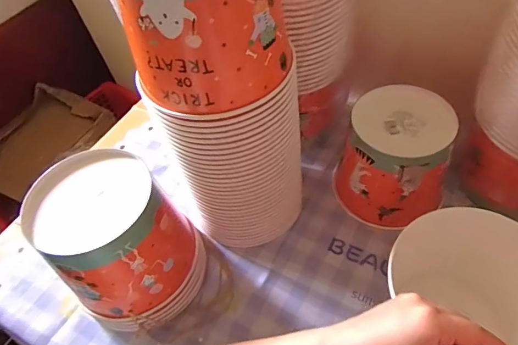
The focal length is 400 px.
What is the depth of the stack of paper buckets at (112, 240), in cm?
47.3
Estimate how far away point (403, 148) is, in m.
0.48
